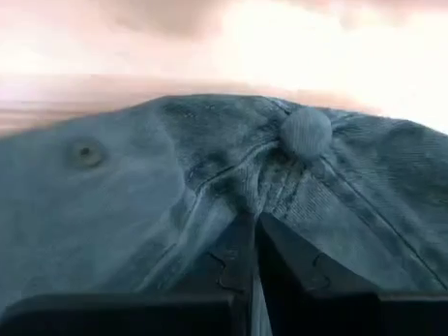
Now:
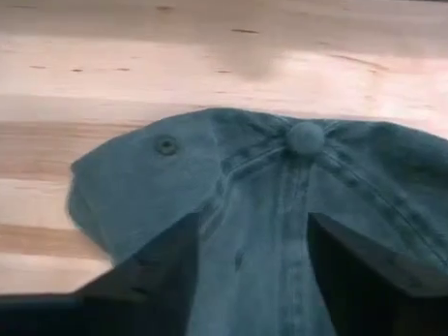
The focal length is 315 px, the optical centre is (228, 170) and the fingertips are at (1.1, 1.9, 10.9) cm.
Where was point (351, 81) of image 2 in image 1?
[312, 39]
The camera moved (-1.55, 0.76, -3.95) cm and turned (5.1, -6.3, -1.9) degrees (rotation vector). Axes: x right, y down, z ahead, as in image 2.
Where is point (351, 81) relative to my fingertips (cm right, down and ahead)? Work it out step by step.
Match in image 1: (312, 39)
Lens distortion: small
Corrected for the turn = (312, 39) rotated by (-5.1, 6.3, 1.9) degrees = (351, 70)
Shift in y = 70 − 81 = -11 px
Pixels from centre = 70 − 170 = -100 px
Depth = (focal length × move down − pixels from centre × move ahead) ÷ shift = (315 × 0.76 − (-100) × (-3.95)) ÷ (-11) = (239.4 − 395) ÷ (-11) = -155.6 ÷ (-11) = 14.1 cm
Right of the camera = (x − centre x) × depth ÷ focal length = (351 − 228) × 14.1 ÷ 315 = 5.5 cm
Down from the camera = (y − centre y) × depth ÷ focal length = (81 − 170) × 14.1 ÷ 315 = -4.0 cm
From the fingertips = (right, down, depth) − fingertips = (5.5, -4.0, 14.1) − (1.1, 1.9, 10.9) = (4.4, -5.9, 3.2) cm
Is that point where the fingertips would close? no
